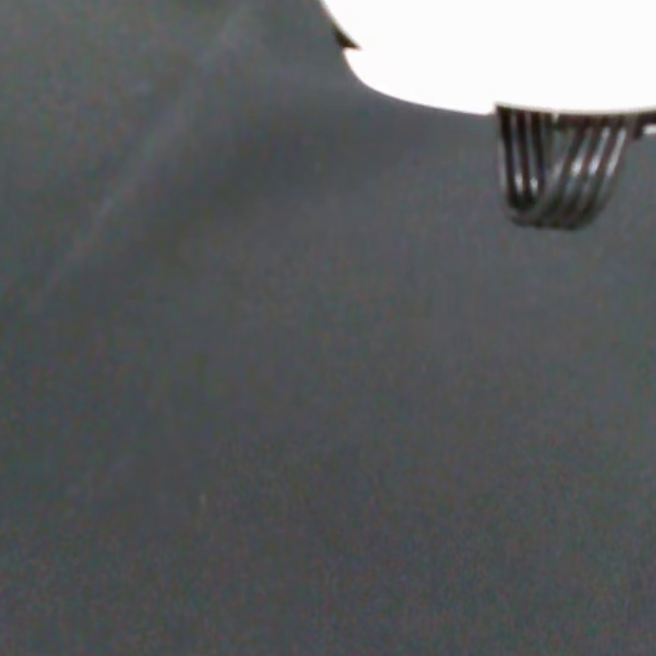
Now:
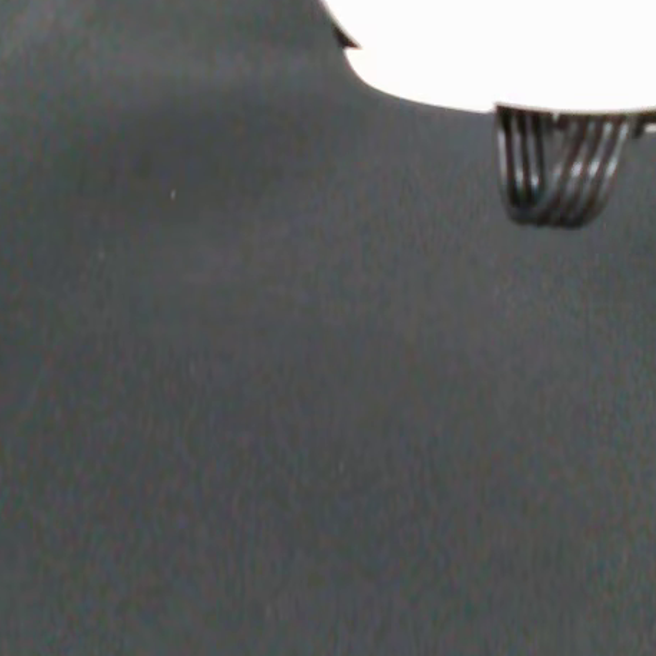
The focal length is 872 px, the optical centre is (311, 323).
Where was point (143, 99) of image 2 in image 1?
[301, 99]
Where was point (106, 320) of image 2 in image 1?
[261, 251]
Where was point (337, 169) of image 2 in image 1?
[441, 159]
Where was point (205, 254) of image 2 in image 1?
[336, 212]
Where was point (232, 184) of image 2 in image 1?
[361, 164]
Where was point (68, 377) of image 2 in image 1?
[231, 288]
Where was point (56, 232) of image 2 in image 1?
[231, 188]
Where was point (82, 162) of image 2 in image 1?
[253, 141]
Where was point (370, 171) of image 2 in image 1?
[466, 162]
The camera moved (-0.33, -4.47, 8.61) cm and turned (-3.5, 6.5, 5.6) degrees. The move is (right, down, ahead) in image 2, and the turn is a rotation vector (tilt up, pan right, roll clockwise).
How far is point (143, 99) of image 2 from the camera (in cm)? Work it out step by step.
In image 1: (301, 99)
Lens distortion: small
Without the rotation = (301, 99) rotated by (3.5, -6.5, -5.6) degrees = (175, 46)
Disparity in y = 46 - 99 = -53 px
Pixels from centre = 46 - 323 = -277 px
Depth = (focal length · move down - pixels from centre · move ahead) / disparity = (872 · (-4.47) - (-277) · 8.61) / (-53) = (-3897.84 - (-2384.97)) / (-53) = -1512.87 / (-53) = 28.5 cm
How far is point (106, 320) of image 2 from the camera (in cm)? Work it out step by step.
In image 1: (261, 251)
Lens distortion: small
Without the rotation = (261, 251) rotated by (3.5, -6.5, -5.6) degrees = (150, 206)
Disparity in y = 206 - 320 = -114 px
Pixels from centre = 206 - 323 = -117 px
Depth = (focal length · move down - pixels from centre · move ahead) / disparity = (872 · (-4.47) - (-117) · 8.61) / (-114) = (-3897.84 - (-1007.37)) / (-114) = -2890.47 / (-114) = 25.4 cm
